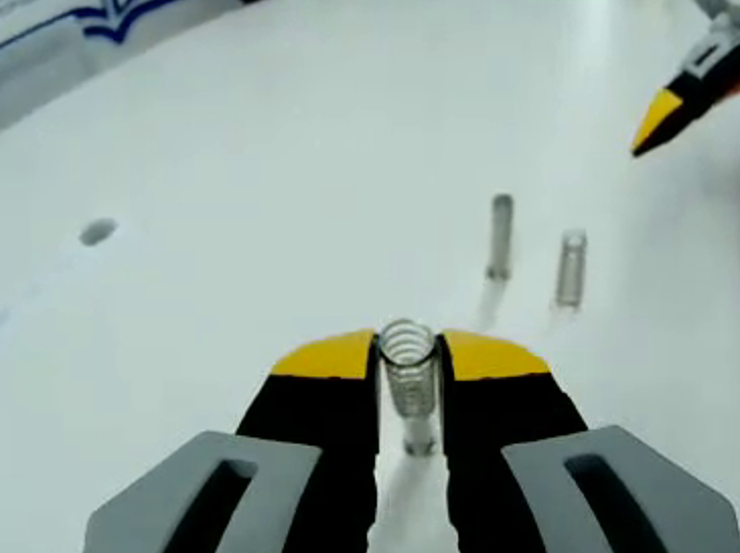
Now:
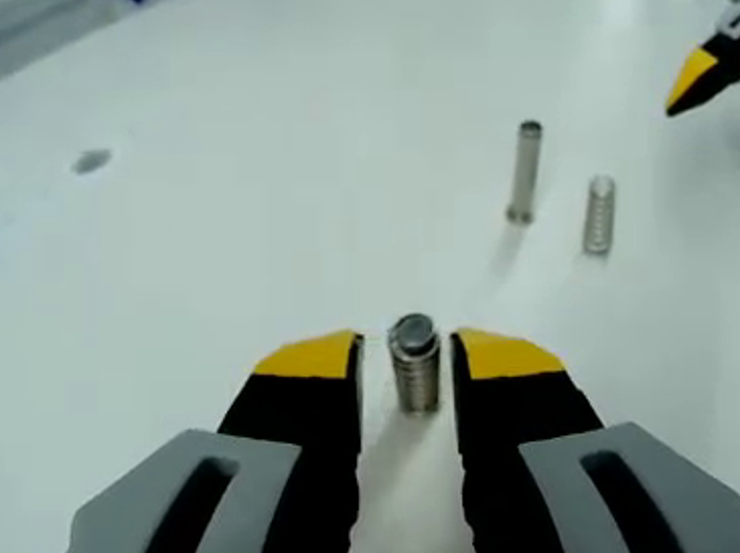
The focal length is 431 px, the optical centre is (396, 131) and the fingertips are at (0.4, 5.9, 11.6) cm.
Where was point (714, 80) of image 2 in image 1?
[679, 119]
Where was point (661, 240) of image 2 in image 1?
[633, 279]
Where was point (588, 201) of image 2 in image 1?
[561, 254]
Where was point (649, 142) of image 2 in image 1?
[618, 182]
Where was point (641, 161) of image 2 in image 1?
[611, 202]
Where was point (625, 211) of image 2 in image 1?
[596, 259]
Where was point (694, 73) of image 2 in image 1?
[659, 115]
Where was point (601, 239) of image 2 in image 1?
[574, 290]
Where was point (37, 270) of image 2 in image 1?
[60, 345]
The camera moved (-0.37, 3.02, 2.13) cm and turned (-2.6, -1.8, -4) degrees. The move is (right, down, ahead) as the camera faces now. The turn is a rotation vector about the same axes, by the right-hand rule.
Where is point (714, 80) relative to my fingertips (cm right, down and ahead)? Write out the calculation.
In image 1: (679, 119)
Lens distortion: too large to triangulate
Estimated depth ≈ 20.3 cm
Right of the camera ≈ 18.8 cm
Down from the camera ≈ -3.0 cm
Offset = (right, down, depth) − fingertips = (18.8, -3.0, 20.3) − (0.4, 5.9, 11.6) = (18.4, -8.9, 8.7) cm
Between the fingers? no
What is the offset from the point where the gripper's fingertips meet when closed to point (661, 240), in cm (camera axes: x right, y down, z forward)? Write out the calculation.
In image 1: (633, 279)
Lens distortion: too large to triangulate
Estimated depth ≈ 19.9 cm
Right of the camera ≈ 14.6 cm
Down from the camera ≈ 6.0 cm
Offset = (right, down, depth) − fingertips = (14.6, 6.0, 19.9) − (0.4, 5.9, 11.6) = (14.2, 0.1, 8.3) cm
Between the fingers? no
